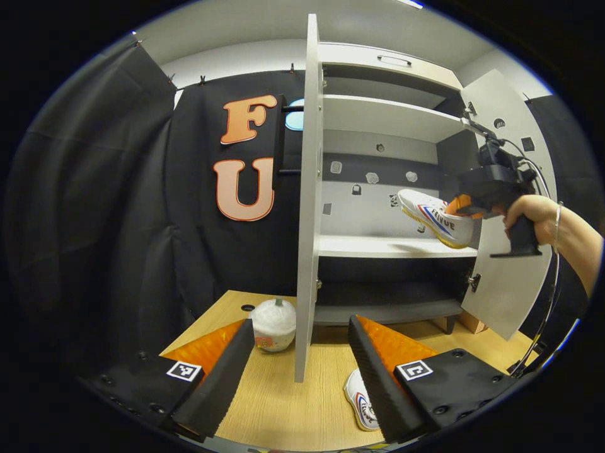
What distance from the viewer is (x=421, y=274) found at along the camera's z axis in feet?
2.21

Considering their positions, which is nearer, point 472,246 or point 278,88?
point 472,246

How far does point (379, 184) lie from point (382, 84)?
0.44m

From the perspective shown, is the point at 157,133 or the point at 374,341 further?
the point at 157,133

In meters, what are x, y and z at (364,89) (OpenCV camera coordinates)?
(0.230, -0.576, 0.551)

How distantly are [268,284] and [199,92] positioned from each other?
131.5 cm

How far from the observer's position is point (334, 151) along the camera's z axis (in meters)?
0.70

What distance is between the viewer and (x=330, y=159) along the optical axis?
702 millimetres

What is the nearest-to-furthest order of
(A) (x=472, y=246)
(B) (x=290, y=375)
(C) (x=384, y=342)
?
(C) (x=384, y=342), (B) (x=290, y=375), (A) (x=472, y=246)

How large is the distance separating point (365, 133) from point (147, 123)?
3.350 feet

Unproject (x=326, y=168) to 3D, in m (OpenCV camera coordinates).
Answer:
(0.087, -0.240, 0.708)

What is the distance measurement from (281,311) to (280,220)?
517 mm

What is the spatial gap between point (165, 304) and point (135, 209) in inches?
21.02

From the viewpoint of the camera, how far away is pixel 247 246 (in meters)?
0.90

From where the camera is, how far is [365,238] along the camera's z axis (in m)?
0.66

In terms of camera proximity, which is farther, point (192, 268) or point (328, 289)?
point (192, 268)

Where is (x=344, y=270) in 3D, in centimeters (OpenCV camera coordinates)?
(15.2, 18.3, 70.4)

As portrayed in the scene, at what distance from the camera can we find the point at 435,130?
53.6 cm

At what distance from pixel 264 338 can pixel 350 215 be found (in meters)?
0.54

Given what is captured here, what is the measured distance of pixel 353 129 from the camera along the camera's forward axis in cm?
67.4

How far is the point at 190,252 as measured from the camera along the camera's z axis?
875mm

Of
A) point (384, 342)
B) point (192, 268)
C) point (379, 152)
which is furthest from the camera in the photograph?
point (192, 268)

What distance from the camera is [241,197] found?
0.87 meters
